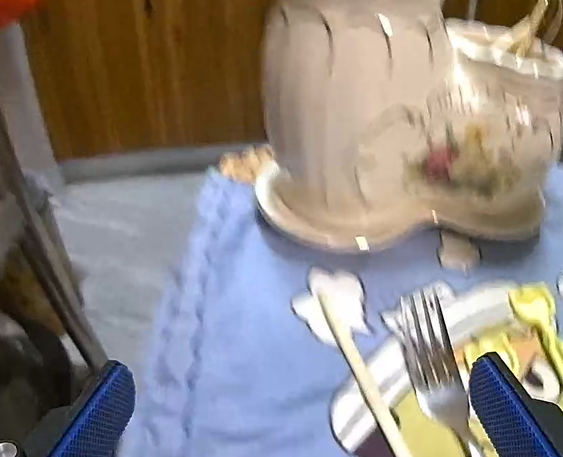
Please verify whether the lens is less than 59 centimeters from pixel (x=95, y=122).
a: Yes b: No
b: No
What is the range offset of pixel (x=190, y=191) behind pixel (x=513, y=106)?
a: 178.0 centimeters b: 100.0 centimeters
b: 100.0 centimeters
Between pixel (x=194, y=154) and pixel (x=365, y=338), which is nearer the lens?
a: pixel (x=194, y=154) b: pixel (x=365, y=338)
b: pixel (x=365, y=338)
Camera-to-pixel (x=216, y=102) range?
a: 30.7 centimeters b: 207.5 centimeters c: 58.1 centimeters d: 109.8 centimeters
d: 109.8 centimeters
is the camera less than 190 centimeters away from pixel (x=3, y=42)
a: No b: Yes
b: Yes
Could you tell me how far apart pixel (x=3, y=42) and pixel (x=95, y=122) really are?
a: 24.6 centimeters b: 37.1 centimeters
b: 37.1 centimeters
